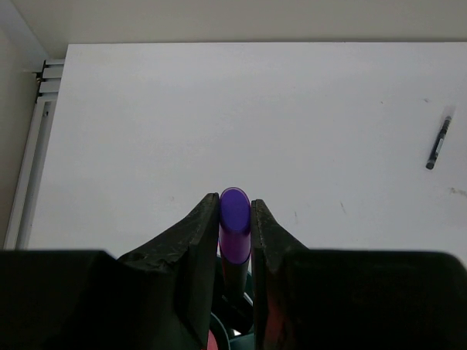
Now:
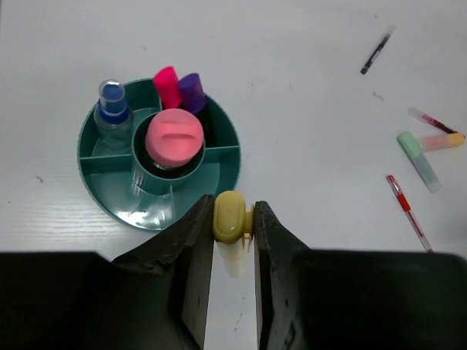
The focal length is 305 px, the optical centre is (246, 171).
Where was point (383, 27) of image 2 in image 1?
[440, 110]
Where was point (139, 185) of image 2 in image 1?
out of view
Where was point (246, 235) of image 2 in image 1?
moved
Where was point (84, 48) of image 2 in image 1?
[112, 211]
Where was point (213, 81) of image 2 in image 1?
hidden
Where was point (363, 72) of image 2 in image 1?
[429, 167]
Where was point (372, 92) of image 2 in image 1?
[448, 189]
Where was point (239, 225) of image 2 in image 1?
moved
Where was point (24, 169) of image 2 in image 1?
out of view
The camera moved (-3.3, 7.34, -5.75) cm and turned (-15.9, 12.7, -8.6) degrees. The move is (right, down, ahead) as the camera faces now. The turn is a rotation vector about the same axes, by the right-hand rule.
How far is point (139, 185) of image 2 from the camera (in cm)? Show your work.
Same point in image 1: out of view, so can't triangulate
Estimated depth ≈ 31.7 cm
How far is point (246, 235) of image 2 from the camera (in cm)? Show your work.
Same point in image 1: it moved, so can't triangulate
Estimated depth ≈ 13.7 cm
